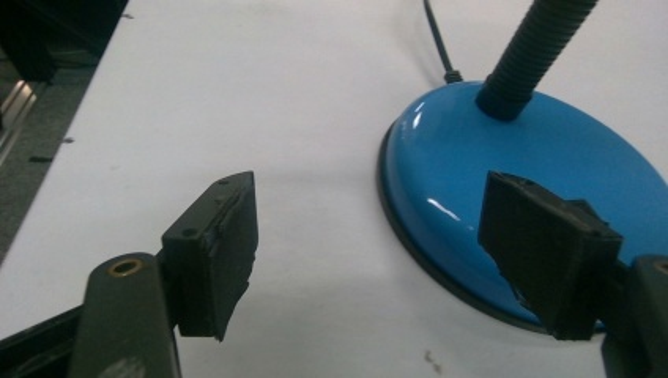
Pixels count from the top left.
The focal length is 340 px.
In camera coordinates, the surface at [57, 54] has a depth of 121.3 centimetres.
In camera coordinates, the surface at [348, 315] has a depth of 12.7 centimetres.
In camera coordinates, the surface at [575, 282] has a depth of 6.8 centimetres.
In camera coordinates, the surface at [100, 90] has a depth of 18.9 centimetres.
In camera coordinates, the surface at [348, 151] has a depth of 18.2 centimetres.
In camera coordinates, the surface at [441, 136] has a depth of 16.1 centimetres.
